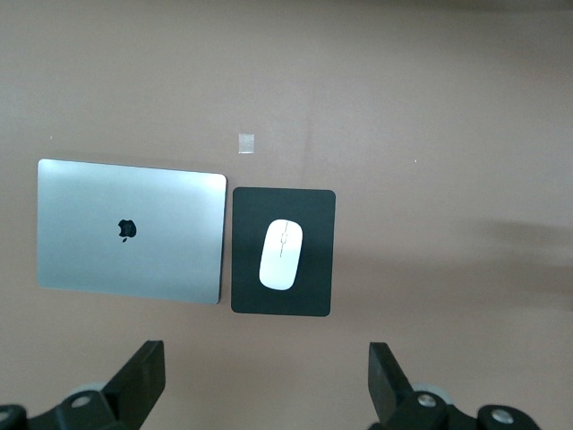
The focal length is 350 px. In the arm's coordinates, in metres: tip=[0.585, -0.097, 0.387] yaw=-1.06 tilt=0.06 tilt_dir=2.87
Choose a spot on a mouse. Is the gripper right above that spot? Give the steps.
Mouse: pixel (283, 239)
Where the gripper would land: (294, 225)
Gap right in the image ~ -0.017 m
Gap up in the image ~ -0.022 m
Image right, in the arm's axes = (cos(yaw), sin(yaw)) = (cos(-1.06), sin(-1.06)) = (0.489, -0.872)
Image up, in the arm's axes = (-sin(yaw), cos(yaw)) = (0.872, 0.489)
Move = gap right * image right + gap up * image up = -0.017 * (0.489, -0.872) + (-0.022) * (0.872, 0.489) = (-0.027, 0.004) m
Goal = tip + move = (0.585, -0.097) + (-0.027, 0.004) = (0.558, -0.093) m
Length of the move = sqrt((-0.027)**2 + 0.004**2) = 0.027 m
Lined up (within 0.02 m)? 0.027 >= 0.02, so no
